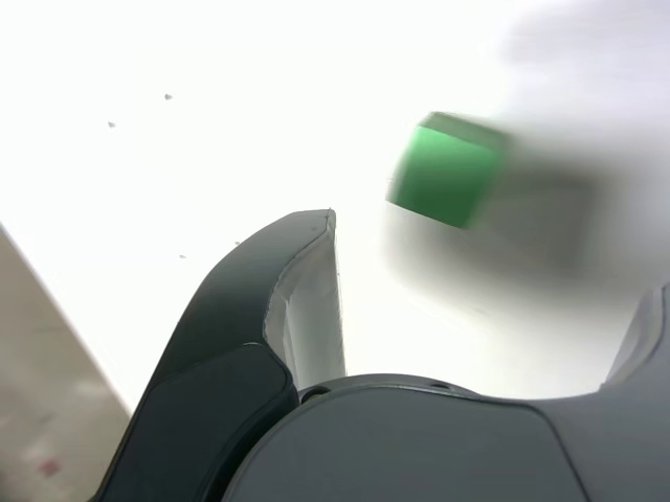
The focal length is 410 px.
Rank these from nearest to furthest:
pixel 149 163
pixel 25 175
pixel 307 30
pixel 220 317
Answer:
pixel 220 317 → pixel 307 30 → pixel 149 163 → pixel 25 175

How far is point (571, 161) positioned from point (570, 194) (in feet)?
0.055

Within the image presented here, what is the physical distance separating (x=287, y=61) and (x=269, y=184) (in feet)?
0.249

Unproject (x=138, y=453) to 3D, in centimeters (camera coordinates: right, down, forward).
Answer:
(-2.9, 3.0, 6.1)

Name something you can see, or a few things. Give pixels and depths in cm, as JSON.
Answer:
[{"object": "blurred green cube", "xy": [446, 170], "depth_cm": 18.3}]

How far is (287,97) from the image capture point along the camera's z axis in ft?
0.770

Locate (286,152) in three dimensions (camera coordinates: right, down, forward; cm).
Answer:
(-2.8, -6.1, 25.1)

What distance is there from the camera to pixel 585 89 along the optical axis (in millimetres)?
183

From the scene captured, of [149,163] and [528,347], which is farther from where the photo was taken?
[149,163]

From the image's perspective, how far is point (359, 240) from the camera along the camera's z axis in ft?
0.857

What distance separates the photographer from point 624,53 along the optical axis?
17.3 centimetres

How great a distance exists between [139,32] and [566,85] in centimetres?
24.1

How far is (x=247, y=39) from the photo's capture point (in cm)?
22.7

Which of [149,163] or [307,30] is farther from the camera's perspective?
[149,163]

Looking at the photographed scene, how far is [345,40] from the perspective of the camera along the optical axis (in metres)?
0.210

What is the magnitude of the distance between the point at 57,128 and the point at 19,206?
11.0 cm

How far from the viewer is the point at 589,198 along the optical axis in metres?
0.203

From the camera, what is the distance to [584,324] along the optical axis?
23.4 centimetres
